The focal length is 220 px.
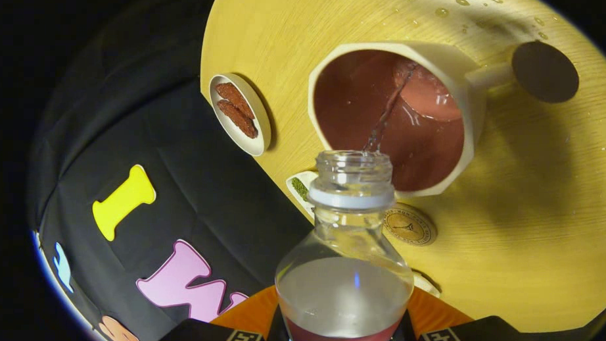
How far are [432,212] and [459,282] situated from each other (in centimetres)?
21.5

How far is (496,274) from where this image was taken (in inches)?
7.24

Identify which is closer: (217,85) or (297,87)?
(297,87)

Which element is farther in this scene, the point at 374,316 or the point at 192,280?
the point at 192,280

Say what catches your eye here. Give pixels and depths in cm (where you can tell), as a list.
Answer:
- cup (392, 119)
- small saucer (240, 114): 40.6 cm
- bottle (344, 267)
- dark round coaster (545, 72)
- round wooden table (549, 227)

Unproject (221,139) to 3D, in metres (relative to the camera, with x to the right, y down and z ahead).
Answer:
(-0.286, -0.127, 0.712)

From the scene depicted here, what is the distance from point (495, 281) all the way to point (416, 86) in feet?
1.15

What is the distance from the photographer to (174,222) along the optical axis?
56.9 cm

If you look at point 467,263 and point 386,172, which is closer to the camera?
point 386,172

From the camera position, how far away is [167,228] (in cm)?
55.5

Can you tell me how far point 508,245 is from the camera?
15.4cm

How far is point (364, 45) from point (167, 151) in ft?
2.50

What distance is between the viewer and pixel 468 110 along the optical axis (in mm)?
66

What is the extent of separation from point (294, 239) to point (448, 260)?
462 mm

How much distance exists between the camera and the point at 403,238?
31.1cm

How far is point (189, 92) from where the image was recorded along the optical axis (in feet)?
2.51

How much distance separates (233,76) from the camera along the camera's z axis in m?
0.35

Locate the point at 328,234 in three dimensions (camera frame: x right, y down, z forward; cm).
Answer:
(1.0, 3.0, 8.4)
